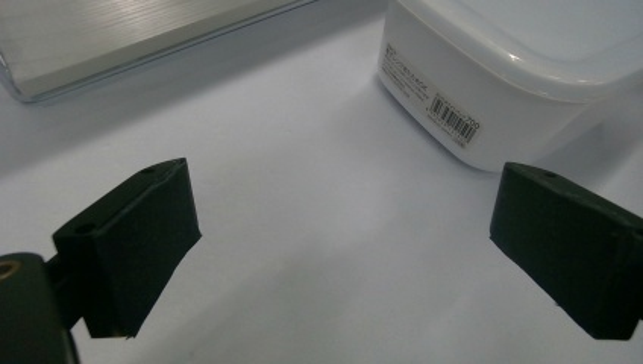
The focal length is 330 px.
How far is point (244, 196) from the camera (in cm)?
15.5
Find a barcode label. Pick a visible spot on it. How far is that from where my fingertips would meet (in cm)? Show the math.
Where the fingertips would meet: pixel (351, 188), depth ≈ 11.2 cm
Barcode label: pixel (452, 119), depth ≈ 15.9 cm
Forward = object depth - fingertip depth = 15.9 - 11.2 = 4.7 cm
Right of the fingertips ≈ 5.4 cm
Down from the fingertips ≈ -3.3 cm
Distance = √(forward² + right² + down²) = √(4.7² + 5.4² + (-3.3)²) = 7.9 cm
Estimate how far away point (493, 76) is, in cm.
12.8
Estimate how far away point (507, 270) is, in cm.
14.0
